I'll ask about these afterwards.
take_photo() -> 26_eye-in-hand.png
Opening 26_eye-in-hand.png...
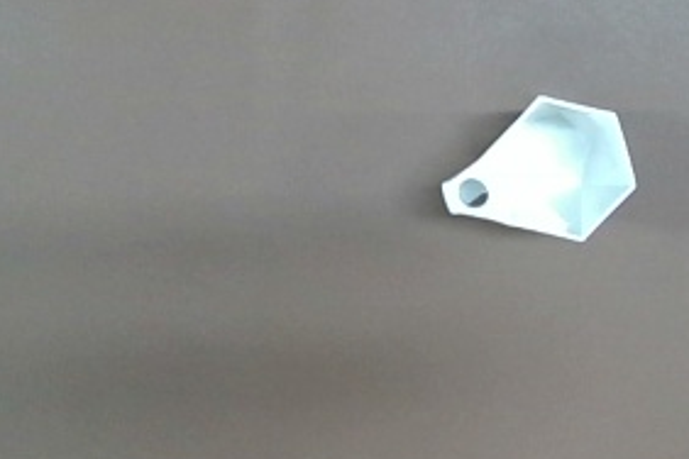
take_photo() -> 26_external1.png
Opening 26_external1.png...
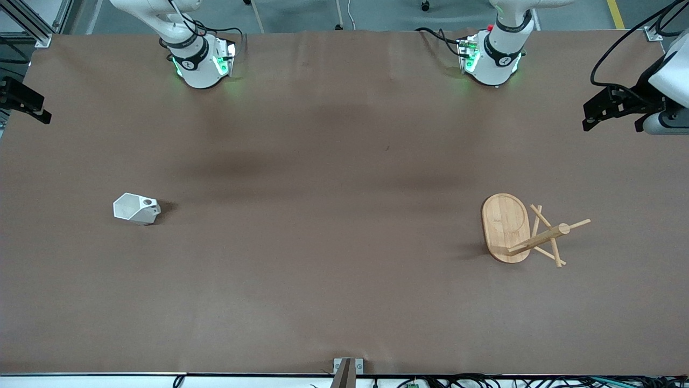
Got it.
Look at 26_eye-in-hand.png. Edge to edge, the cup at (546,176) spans 9.8 centimetres.
